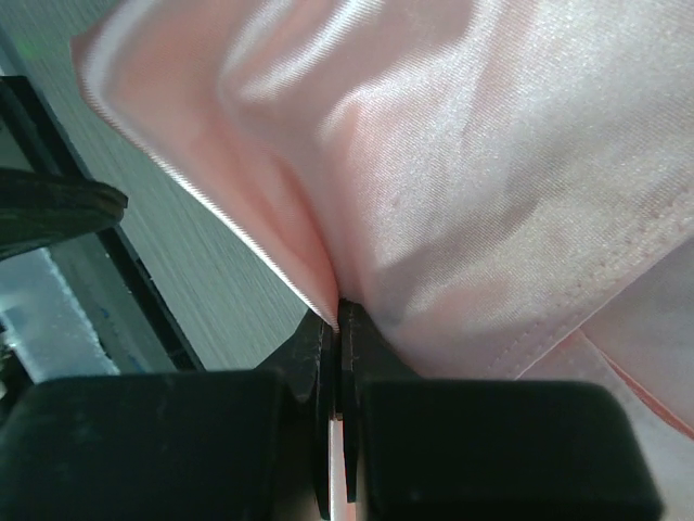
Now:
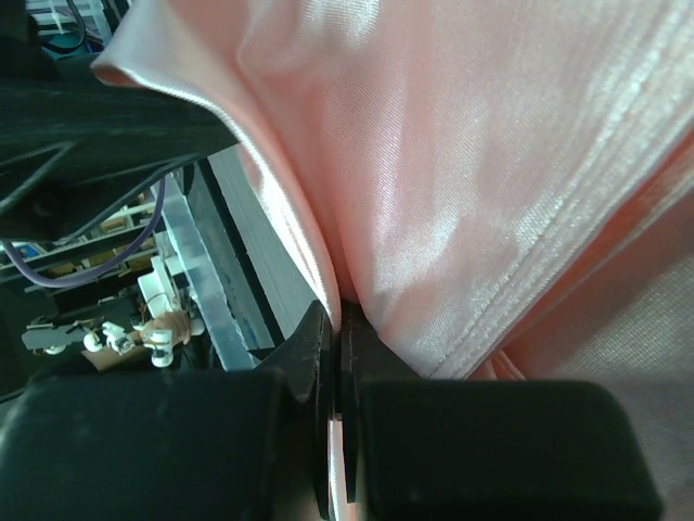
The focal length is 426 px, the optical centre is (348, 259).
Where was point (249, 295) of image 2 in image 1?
[145, 328]
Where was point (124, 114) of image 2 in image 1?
moved
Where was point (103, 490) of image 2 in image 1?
on the gripper
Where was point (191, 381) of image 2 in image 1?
on the gripper
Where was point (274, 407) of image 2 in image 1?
on the gripper
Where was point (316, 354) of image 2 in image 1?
on the gripper
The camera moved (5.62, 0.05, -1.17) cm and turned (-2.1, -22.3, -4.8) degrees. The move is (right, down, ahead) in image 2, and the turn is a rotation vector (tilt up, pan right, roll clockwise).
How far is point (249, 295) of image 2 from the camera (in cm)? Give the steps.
Match in image 1: (145, 328)
Lens distortion: small
Without the rotation = (145, 328) rotated by (2.1, 22.3, 4.8) degrees = (321, 297)
Disparity in x = 321 - 249 = 72 px
Pixels from centre = 321 - 348 = -27 px
Depth = (focal length * move right - pixels from centre * move ahead) / disparity = (426 * 5.62 - (-27) * (-1.17)) / 72 = (2394.12 - 31.59) / 72 = 2362.53 / 72 = 32.8 cm
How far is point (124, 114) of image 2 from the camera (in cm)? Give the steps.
Match in image 1: it moved, so can't triangulate
Estimated depth ~ 9.0 cm
